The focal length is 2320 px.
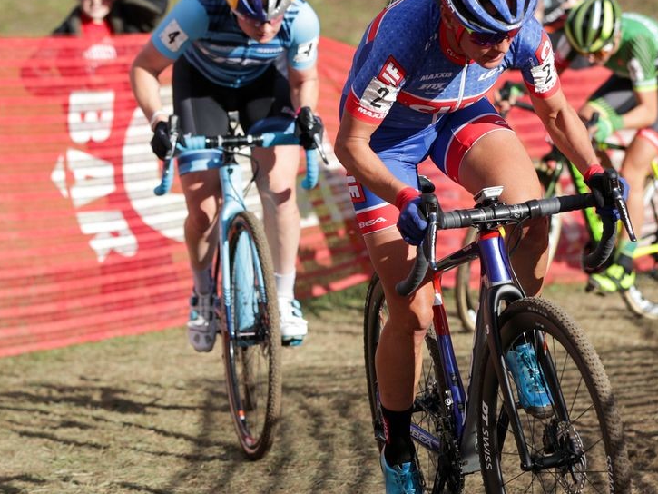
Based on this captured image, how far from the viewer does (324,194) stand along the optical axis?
689 inches

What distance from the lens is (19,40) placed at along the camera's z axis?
15.9 m

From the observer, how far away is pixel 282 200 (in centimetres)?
1170

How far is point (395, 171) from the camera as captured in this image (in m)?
9.04

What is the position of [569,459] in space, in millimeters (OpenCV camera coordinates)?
(759, 671, 7289)

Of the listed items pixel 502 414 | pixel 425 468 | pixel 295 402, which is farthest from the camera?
pixel 295 402

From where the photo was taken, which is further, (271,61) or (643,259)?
(643,259)

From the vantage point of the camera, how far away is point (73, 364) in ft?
48.6

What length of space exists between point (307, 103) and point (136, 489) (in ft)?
7.36

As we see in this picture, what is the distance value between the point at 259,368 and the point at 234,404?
0.22 m

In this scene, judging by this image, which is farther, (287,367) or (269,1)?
(287,367)

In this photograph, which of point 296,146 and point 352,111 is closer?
point 352,111

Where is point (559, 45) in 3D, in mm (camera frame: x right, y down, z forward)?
(1624, -1417, 16292)

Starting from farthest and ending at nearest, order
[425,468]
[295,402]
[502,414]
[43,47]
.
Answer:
[43,47] → [295,402] → [425,468] → [502,414]

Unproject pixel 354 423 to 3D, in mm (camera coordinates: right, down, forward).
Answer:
(132, 915, 11996)

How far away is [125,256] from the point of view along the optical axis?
15997mm

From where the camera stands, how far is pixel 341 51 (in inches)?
703

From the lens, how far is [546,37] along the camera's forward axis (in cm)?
867

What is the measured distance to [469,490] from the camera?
1015 centimetres

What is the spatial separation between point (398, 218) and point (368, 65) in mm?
779

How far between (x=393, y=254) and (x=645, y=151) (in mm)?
7081

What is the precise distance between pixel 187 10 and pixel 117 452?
7.53 feet

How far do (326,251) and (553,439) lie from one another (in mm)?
9980
